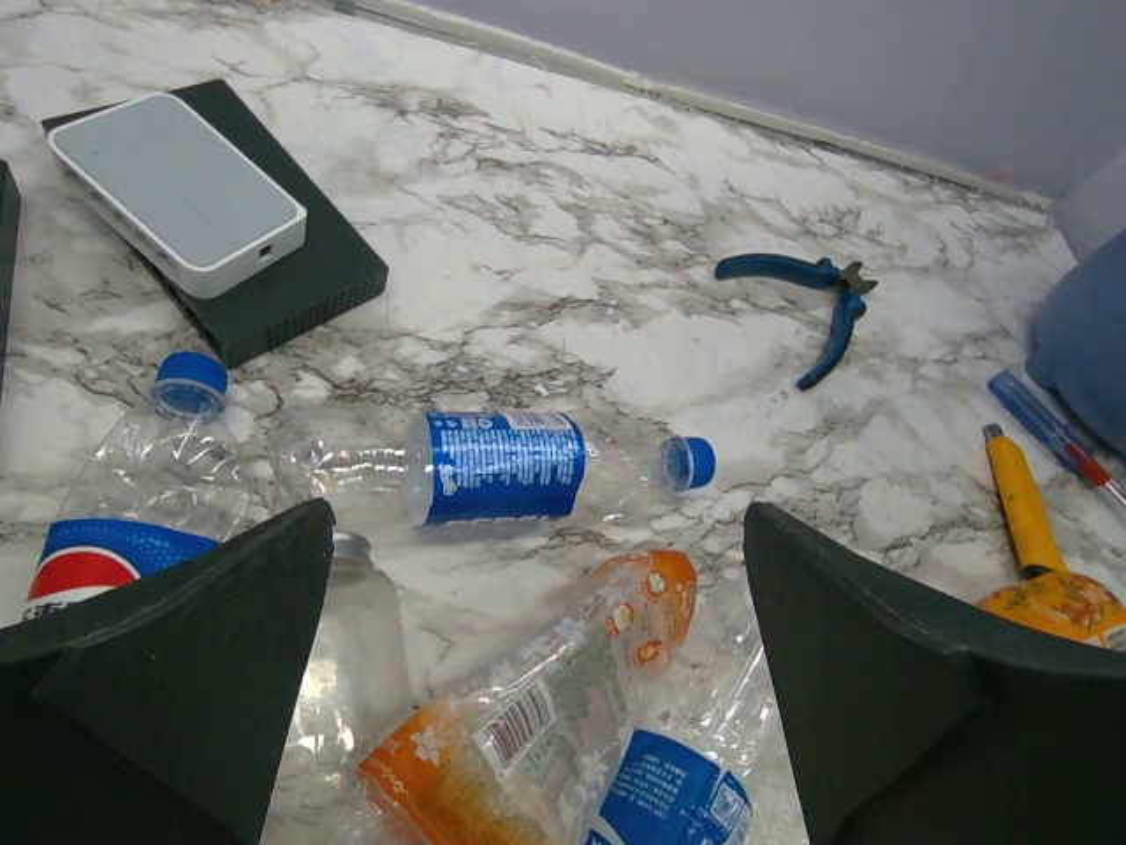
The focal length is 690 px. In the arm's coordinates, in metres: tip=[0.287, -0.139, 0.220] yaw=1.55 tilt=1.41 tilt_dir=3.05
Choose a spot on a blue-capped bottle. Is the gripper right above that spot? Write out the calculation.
Blue-capped bottle: pixel (553, 467)
Going straight down, the gripper lands at: (395, 681)
Offset right in the image: about 0.057 m
Offset up in the image: about 0.093 m
Image right, in the arm's axes = (cos(yaw), sin(yaw)) = (cos(1.55), sin(1.55)) = (0.021, 1.000)
Image up, in the arm's axes = (-sin(yaw), cos(yaw)) = (-1.000, 0.021)
Move = offset right * image right + offset up * image up = 0.057 * (0.021, 1.000) + 0.093 * (-1.000, 0.021) = (-0.092, 0.059) m
New position = tip + move = (0.287, -0.139) + (-0.092, 0.059) = (0.195, -0.080) m
Length of the move = sqrt((-0.092)^2 + 0.059^2) = 0.109 m
Lined up (within 0.02 m)? 0.109 >= 0.02, so no
